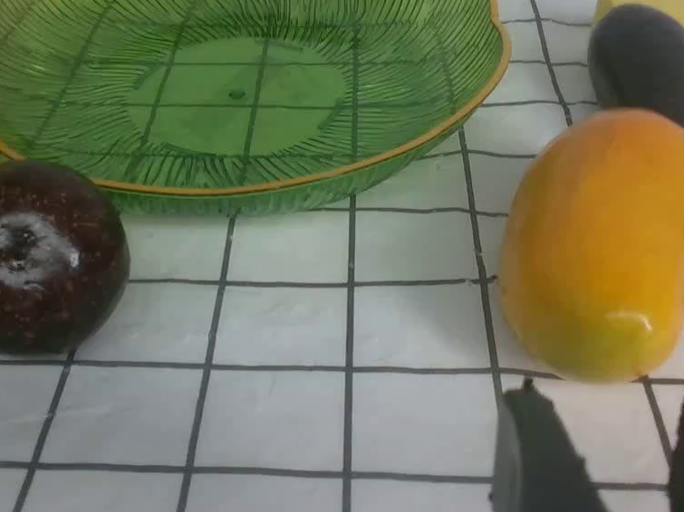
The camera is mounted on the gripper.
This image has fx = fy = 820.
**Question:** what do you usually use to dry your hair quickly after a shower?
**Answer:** a hair dryer

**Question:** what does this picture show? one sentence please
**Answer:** a robot gripper's view of a table with a black and white grid covering, with a clear green dish, a yellow-orange mango, a dark round fruit and a dark rounded object near the top right.

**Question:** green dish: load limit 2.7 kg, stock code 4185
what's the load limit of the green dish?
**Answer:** 2.7 kg

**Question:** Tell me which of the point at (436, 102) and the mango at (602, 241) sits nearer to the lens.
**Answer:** The mango at (602, 241).

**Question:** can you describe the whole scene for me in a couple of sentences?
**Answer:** a see-through green dish with a gold-coloured rim sits at the top left on a white surface with dark grid lines. a dark reddish-brown round fruit is at the left edge, and a yellow-orange mango is on the right with a dark rounded object behind it. dark gripper fingers poke in at the bottom right.

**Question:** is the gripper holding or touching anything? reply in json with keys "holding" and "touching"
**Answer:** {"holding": null, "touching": null}

